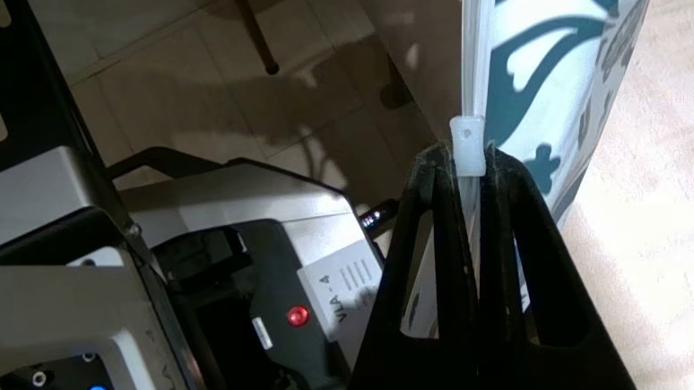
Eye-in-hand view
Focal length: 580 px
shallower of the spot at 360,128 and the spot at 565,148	The spot at 565,148
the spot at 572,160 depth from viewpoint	13.7 cm
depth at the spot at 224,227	79.0 cm
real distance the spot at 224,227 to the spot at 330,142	31.5 cm
